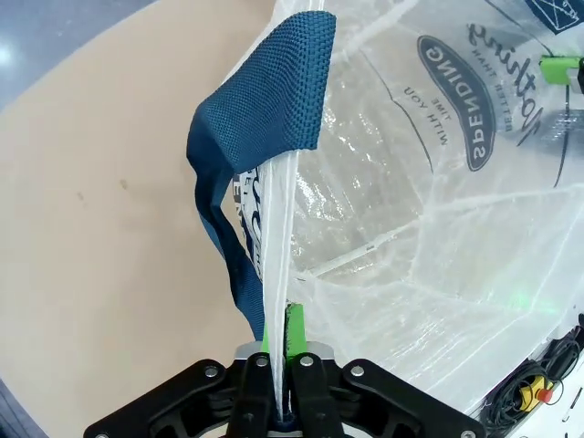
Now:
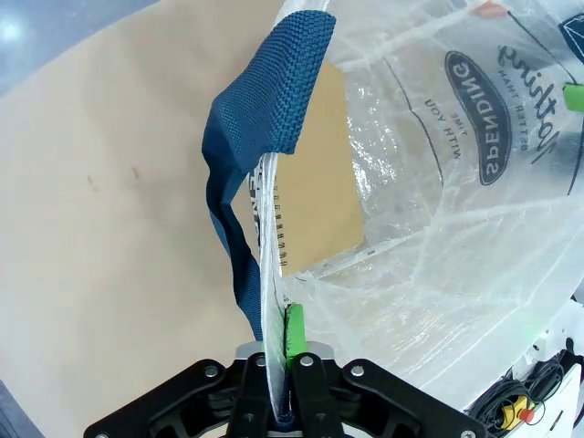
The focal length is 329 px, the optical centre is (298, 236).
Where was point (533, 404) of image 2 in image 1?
[551, 383]
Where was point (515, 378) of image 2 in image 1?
[530, 358]
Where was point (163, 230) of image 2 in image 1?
[158, 239]
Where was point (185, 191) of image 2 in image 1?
[176, 199]
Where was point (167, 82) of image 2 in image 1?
[148, 92]
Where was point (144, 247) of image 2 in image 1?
[141, 258]
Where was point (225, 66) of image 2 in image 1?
[204, 70]
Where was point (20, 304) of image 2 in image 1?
[27, 324]
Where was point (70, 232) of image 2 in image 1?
[68, 249]
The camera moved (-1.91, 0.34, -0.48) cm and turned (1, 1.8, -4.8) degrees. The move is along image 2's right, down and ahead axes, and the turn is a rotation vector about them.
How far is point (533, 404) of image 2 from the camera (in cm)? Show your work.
In image 1: (551, 383)
Lens distortion: too large to triangulate
Estimated depth ~ 69.5 cm
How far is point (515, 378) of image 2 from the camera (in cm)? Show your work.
In image 1: (530, 358)
Lens distortion: too large to triangulate
Estimated depth ~ 69.3 cm
